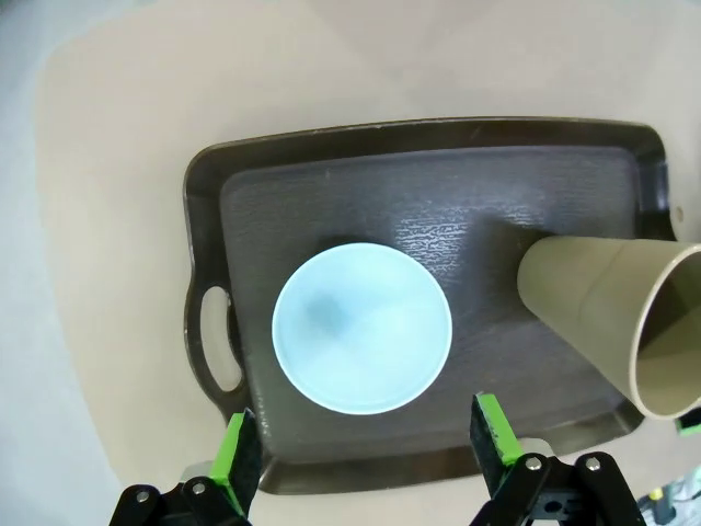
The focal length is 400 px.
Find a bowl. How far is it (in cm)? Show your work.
Position in the image: (362, 329)
Endpoints: (272, 329), (451, 329)
Size in the image = 451 - 272 = 179 px
Real size: about 11.4 cm
Distance = focal length * real size / size in the image = 400 * 11.4 / 179 = 25.5 cm
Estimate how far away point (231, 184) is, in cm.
28.5
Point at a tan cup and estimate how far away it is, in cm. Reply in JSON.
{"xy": [613, 317], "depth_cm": 15.1}
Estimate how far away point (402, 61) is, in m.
0.270
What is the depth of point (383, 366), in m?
0.270
